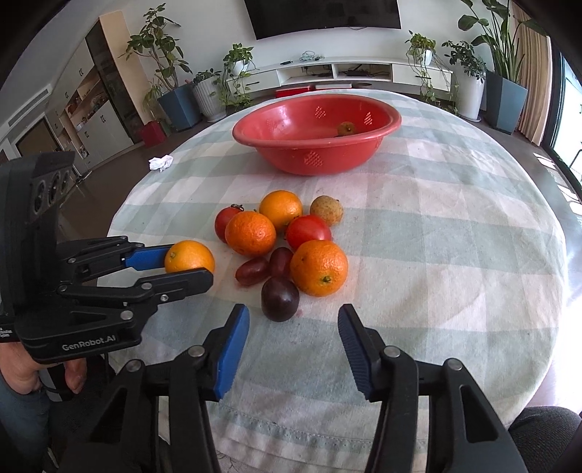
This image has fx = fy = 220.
[INFO] estimated 3D distance, the red basket at (327, 156) to pixel (421, 269): 0.127 m
[INFO] estimated 3D distance, the dark plum at (279, 297) to pixel (408, 152): 0.246 m
[INFO] estimated 3D distance, pixel (325, 409) to pixel (238, 351): 0.066 m
